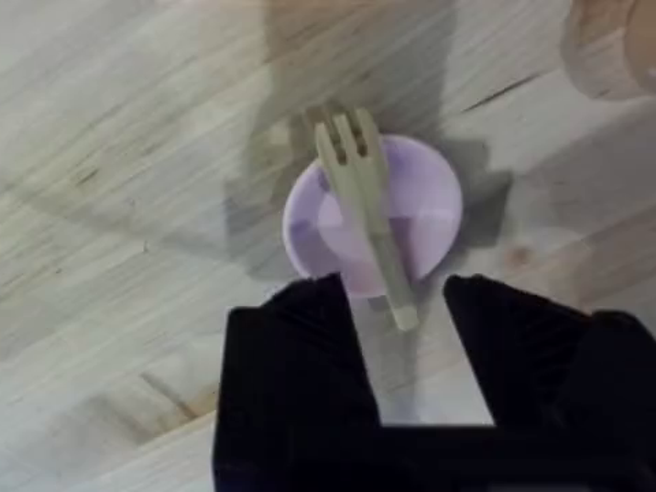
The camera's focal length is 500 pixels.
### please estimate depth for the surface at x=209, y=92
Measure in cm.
About 19.2 cm

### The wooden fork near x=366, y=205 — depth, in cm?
About 21.1 cm

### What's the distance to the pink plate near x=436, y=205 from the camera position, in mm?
About 226 mm

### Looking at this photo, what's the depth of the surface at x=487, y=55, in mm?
About 204 mm

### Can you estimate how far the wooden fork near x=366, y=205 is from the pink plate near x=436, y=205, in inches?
About 1.4 in

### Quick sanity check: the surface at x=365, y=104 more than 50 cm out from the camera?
No

